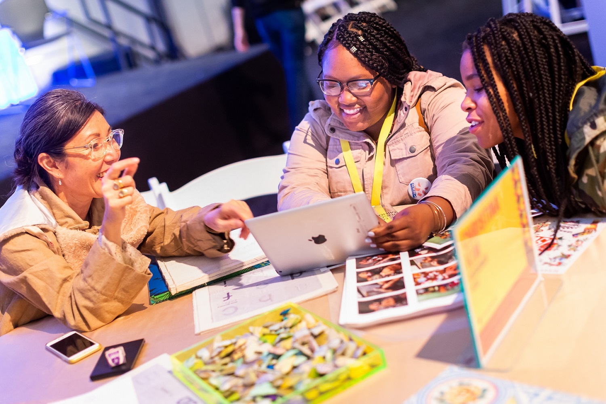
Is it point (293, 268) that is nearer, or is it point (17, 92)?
point (293, 268)

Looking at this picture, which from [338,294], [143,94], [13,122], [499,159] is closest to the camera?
[338,294]

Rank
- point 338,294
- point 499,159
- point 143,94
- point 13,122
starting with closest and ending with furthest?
point 338,294 < point 499,159 < point 13,122 < point 143,94

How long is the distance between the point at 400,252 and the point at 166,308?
0.63 meters

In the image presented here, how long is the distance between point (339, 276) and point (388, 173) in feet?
1.91

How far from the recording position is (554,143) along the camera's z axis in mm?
1310

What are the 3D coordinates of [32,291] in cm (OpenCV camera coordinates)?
(-72, 24, 139)

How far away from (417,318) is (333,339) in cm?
19

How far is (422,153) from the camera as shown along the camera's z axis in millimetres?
1749

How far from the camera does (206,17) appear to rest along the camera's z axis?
12.1 feet

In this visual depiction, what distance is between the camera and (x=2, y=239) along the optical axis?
4.58ft

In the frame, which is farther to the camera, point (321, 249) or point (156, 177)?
point (156, 177)

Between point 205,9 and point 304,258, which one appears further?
point 205,9

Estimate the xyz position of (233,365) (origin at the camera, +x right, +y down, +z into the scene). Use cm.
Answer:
(-13, 30, 97)

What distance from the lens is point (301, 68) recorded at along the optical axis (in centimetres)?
393

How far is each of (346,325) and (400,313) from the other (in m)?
0.12

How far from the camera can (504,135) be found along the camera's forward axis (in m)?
1.34

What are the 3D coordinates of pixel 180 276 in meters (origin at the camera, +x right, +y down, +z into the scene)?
(-0.35, 0.21, 1.51)

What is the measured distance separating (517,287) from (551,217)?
0.47 meters

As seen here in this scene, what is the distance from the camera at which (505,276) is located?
0.95 m

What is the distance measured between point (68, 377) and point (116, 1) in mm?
2730

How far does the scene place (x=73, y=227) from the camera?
62.4 inches

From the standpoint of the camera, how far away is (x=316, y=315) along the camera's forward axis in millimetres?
1101
